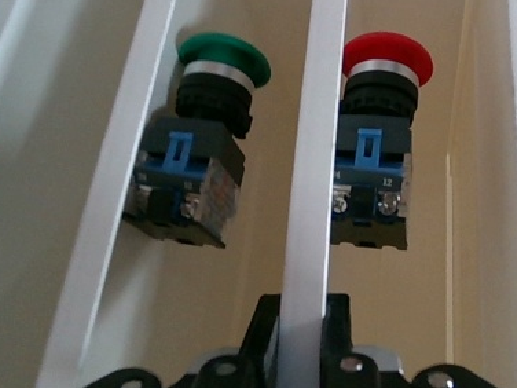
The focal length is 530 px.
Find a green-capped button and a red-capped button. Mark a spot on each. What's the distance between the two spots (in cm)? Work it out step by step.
Green-capped button: at (220, 48), depth ≈ 20.4 cm
Red-capped button: at (389, 46), depth ≈ 21.4 cm
Difference in the image plane ≈ 6.6 cm
Depth difference = 21.4 - 20.4 = 1.0 cm
Distance = √(difference in the image plane² + depth difference²) = √(6.6² + 1.0²) = 6.7 cm
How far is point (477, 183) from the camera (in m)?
0.227
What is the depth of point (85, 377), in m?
0.154
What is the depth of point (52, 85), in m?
0.230
